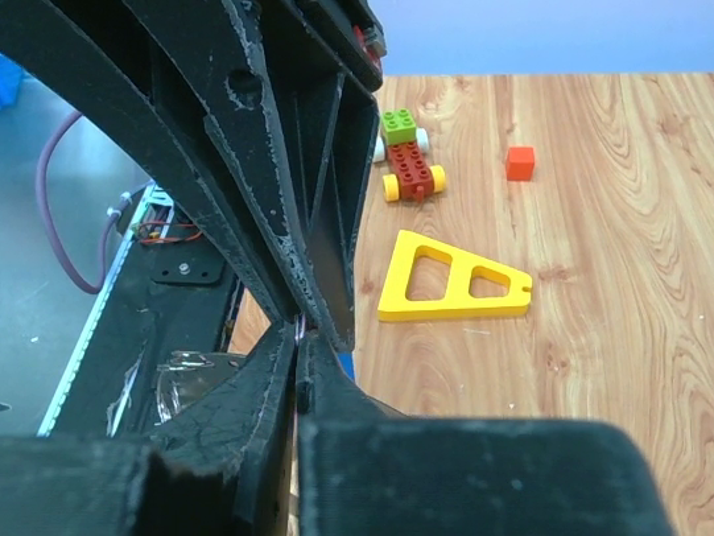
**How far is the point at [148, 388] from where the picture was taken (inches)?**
18.4 inches

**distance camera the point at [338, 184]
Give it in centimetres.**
17.8 centimetres

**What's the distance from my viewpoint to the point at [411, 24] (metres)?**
0.734 metres

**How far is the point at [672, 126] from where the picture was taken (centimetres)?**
64.5 centimetres

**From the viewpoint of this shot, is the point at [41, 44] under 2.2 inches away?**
nope

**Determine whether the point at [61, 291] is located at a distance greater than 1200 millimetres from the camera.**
nope

